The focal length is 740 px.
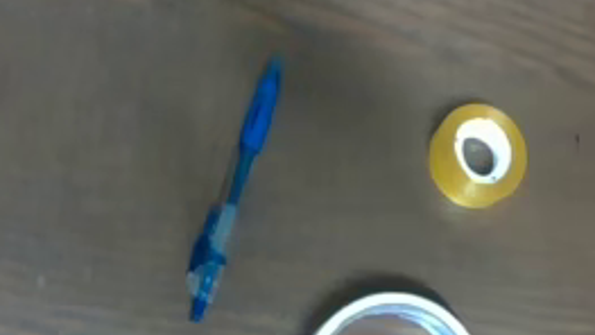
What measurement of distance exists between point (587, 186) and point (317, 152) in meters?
0.163

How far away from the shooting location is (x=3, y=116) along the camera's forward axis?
391mm

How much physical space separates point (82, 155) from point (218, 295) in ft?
0.314

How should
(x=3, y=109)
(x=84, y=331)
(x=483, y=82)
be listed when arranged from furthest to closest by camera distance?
(x=483, y=82) > (x=3, y=109) > (x=84, y=331)

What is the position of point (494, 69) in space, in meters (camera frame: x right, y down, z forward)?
(0.121, -0.060, 0.438)

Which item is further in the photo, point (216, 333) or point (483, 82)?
point (483, 82)

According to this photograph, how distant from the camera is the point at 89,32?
1.347ft

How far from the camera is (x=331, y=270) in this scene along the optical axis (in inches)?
15.25

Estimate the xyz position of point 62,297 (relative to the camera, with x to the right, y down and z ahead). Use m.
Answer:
(-0.104, 0.059, 0.368)

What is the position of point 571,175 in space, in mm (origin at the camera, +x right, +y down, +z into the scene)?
(164, 5, 422)

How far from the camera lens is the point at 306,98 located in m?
0.415

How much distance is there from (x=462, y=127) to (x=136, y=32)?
18.1cm

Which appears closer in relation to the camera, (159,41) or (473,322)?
(473,322)

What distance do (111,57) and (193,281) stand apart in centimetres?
12.5

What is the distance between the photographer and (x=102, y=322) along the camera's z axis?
367 mm

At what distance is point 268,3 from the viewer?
43.0 centimetres

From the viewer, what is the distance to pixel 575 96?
0.440 m

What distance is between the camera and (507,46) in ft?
1.458

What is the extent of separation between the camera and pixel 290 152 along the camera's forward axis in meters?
0.405

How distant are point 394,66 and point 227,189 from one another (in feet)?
0.393

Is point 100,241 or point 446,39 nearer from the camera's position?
point 100,241

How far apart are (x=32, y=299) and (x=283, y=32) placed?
18.4cm

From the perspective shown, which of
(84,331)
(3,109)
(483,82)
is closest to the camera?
(84,331)
